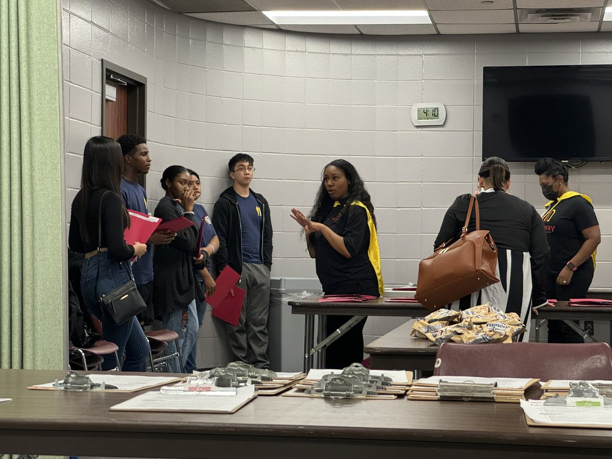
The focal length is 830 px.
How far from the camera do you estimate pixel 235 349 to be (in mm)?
6639

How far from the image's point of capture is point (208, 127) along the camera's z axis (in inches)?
265

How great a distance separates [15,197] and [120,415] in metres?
1.56

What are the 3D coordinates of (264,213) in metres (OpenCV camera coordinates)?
(-0.34, -0.13, 6.76)

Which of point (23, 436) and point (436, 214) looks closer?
point (23, 436)

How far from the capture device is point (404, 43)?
7.10 metres

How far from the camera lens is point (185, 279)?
5.40 meters

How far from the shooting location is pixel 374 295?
480cm

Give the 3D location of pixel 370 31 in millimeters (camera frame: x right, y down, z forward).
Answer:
(540, -1659, 6930)

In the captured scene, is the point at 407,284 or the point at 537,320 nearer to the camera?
the point at 537,320

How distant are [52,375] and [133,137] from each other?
3233 millimetres

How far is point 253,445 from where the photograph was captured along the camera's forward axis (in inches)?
58.0

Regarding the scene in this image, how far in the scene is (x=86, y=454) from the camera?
1.51 m

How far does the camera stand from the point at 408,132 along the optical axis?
7083mm

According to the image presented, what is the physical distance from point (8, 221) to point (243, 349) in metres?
3.94

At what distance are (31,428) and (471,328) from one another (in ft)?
6.49

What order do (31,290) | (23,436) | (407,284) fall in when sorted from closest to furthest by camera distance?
(23,436) → (31,290) → (407,284)

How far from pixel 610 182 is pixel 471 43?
1.64 meters

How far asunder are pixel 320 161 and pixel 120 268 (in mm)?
3375

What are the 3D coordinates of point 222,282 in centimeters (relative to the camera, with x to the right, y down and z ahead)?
(-62, 40, 613)

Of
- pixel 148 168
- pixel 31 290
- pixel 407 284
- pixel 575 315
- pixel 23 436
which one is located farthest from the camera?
pixel 407 284

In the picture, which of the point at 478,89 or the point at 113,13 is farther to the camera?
the point at 478,89

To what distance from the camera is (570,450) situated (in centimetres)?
137
